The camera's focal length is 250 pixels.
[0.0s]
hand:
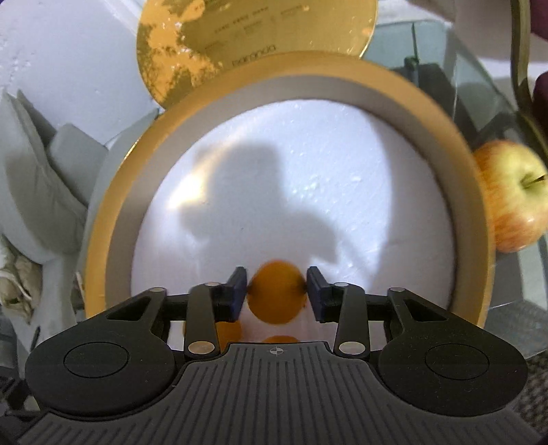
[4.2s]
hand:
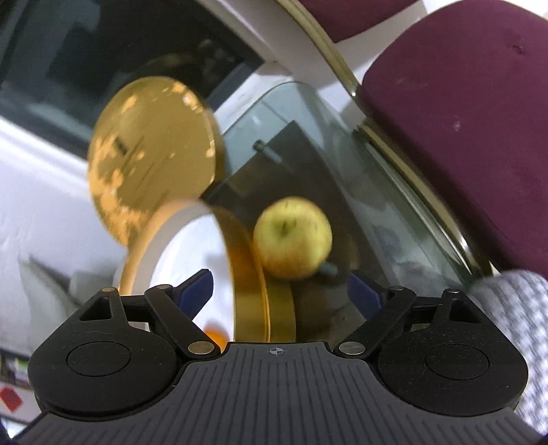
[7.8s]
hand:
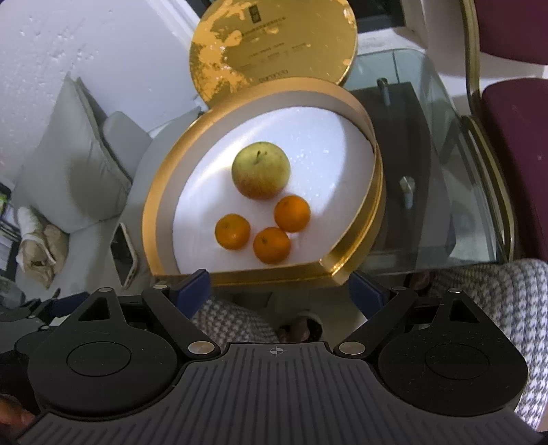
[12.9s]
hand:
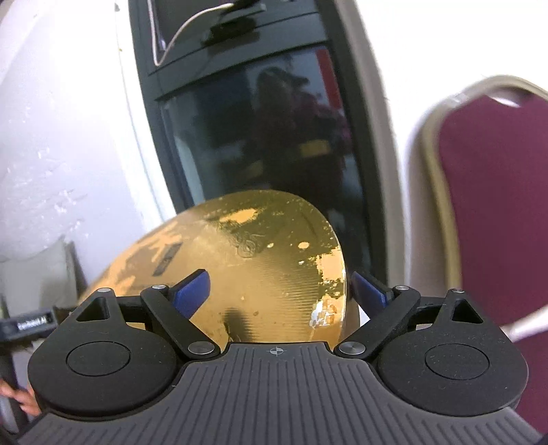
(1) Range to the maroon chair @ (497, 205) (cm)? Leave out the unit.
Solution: 27.8
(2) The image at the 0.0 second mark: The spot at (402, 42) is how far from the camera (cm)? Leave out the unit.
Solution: 29.4
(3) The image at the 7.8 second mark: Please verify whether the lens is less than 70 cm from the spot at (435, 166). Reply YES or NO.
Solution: YES
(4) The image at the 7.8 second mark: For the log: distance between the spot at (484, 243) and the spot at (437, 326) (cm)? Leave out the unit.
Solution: 29.3
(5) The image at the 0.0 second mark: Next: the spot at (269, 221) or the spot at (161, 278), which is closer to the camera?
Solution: spot at (269, 221)
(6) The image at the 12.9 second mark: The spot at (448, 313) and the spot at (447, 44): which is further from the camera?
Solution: spot at (447, 44)
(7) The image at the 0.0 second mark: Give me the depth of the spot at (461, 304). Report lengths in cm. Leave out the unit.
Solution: 12.1
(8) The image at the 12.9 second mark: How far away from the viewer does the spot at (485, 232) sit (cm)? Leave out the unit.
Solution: 29.1
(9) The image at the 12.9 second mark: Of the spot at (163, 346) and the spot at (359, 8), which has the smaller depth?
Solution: spot at (163, 346)
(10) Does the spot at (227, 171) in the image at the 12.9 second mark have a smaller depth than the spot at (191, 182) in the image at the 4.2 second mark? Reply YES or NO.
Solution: NO
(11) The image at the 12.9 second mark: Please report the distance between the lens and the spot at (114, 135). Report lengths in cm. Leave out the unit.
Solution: 45.4
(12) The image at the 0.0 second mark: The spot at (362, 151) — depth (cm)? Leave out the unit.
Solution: 20.2
